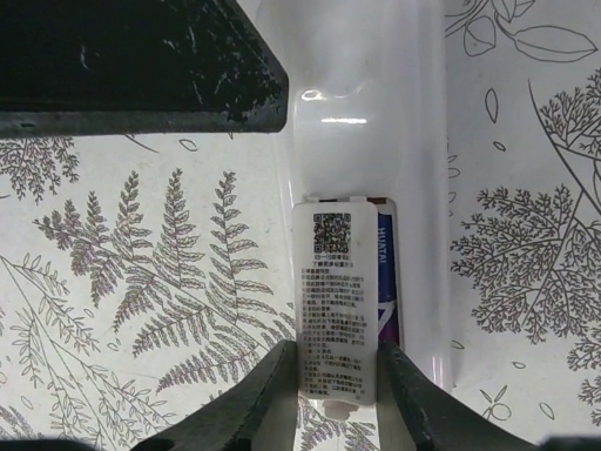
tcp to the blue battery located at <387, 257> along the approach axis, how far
1.1 cm
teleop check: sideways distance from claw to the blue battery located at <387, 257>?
1.4 cm to the right
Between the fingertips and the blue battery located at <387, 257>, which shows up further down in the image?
the fingertips
